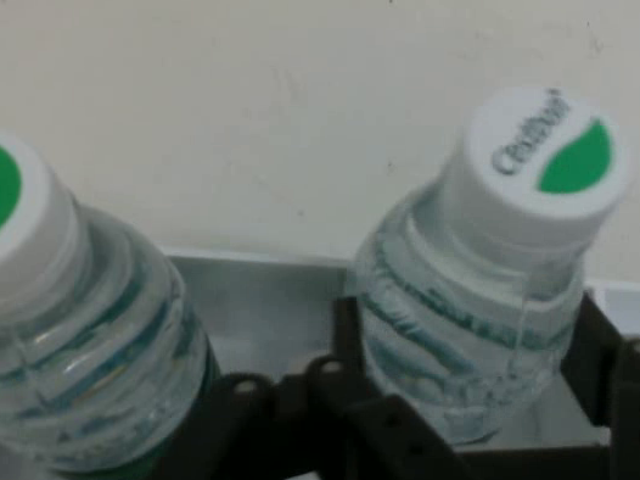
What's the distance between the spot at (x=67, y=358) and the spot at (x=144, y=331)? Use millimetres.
17 millimetres.
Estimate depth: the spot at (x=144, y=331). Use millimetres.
164 millimetres.
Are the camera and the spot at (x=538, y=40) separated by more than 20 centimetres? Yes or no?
Yes.
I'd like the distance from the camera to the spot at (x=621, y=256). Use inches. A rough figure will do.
13 inches.
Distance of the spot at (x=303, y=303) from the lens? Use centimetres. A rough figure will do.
27 centimetres.
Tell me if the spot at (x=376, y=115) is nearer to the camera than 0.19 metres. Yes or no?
No.
